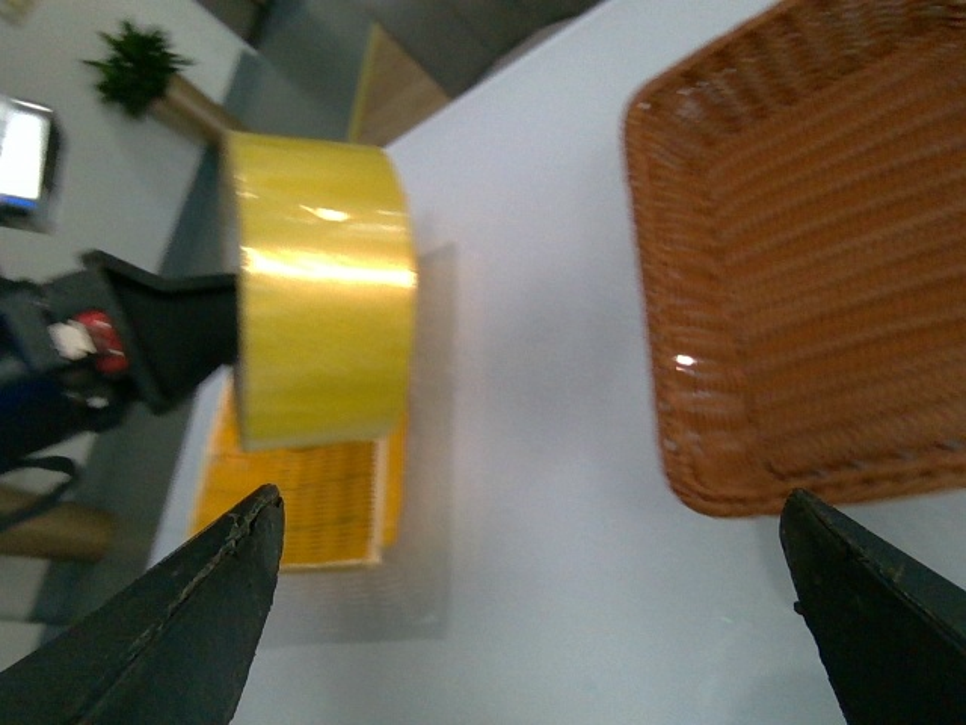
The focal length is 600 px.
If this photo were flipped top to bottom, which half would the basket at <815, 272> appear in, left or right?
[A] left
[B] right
B
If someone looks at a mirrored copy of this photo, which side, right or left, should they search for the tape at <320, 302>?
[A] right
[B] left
A
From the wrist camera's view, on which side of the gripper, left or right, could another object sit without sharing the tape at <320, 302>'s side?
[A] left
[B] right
B
